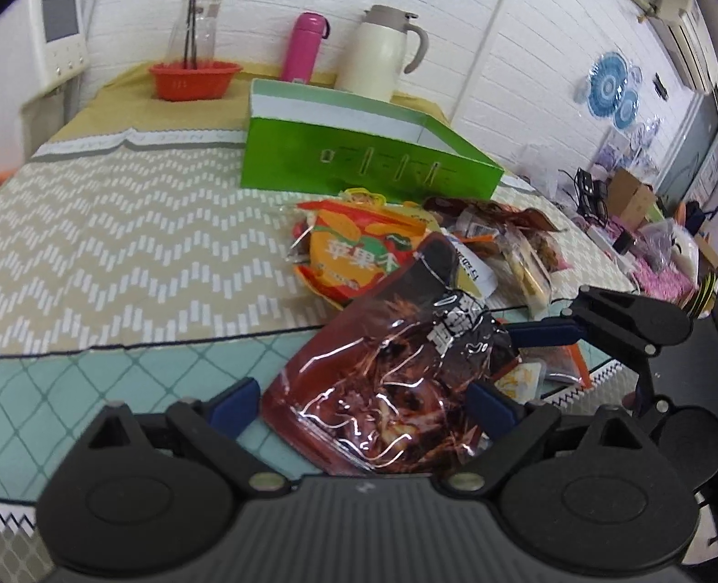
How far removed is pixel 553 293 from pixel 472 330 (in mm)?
194

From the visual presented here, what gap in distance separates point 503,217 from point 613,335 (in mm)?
157

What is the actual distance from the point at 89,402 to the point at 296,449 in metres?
0.10

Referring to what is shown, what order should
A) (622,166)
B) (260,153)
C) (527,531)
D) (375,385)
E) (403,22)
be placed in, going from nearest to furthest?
(527,531) < (375,385) < (260,153) < (403,22) < (622,166)

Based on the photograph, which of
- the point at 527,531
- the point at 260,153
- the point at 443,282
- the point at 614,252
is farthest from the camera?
the point at 614,252

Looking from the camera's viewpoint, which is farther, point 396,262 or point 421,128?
point 421,128

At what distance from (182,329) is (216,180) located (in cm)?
17.6

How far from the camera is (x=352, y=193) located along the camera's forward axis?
30.2cm

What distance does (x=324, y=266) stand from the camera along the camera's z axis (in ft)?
0.61

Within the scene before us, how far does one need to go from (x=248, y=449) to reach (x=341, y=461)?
41 millimetres

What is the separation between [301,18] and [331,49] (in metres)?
0.13

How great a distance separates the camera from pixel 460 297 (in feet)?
0.61

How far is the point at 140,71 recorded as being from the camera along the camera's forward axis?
487 mm

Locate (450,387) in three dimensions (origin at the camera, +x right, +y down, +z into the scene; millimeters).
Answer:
(45, 47, 159)

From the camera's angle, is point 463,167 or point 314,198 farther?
point 463,167

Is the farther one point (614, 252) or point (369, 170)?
point (614, 252)

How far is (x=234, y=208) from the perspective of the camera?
260 millimetres

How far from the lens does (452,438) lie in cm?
14.7

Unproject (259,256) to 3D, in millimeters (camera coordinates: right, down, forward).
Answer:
(-68, -24, 225)

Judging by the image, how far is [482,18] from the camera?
644 mm

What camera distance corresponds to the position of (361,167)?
0.30 m

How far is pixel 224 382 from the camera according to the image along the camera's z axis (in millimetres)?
152

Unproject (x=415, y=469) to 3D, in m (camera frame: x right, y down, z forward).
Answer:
(0.025, 0.081, 0.137)
